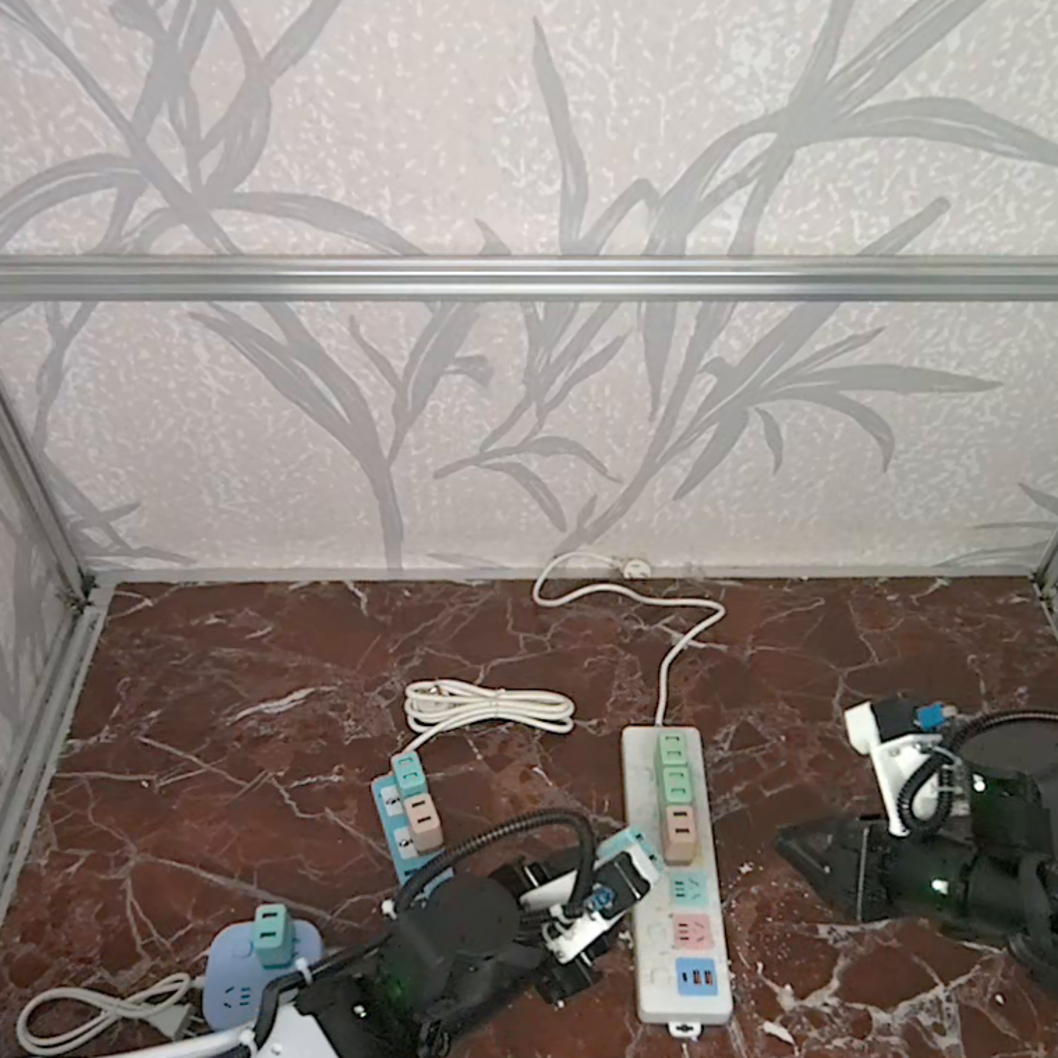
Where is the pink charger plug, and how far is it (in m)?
(424, 814), 0.957 m
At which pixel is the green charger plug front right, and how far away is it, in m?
(672, 759), 0.998 m
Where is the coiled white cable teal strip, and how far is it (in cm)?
(430, 706), 109.2 cm
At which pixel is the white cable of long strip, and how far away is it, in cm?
(721, 611), 118.5 cm
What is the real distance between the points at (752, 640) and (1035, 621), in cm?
34.4
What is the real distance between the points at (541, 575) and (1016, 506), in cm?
57.3
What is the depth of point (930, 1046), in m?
0.891
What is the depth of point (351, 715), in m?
1.121
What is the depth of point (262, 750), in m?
1.090
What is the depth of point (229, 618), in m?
1.214
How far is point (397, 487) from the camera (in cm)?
119.7
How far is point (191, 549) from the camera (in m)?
1.268
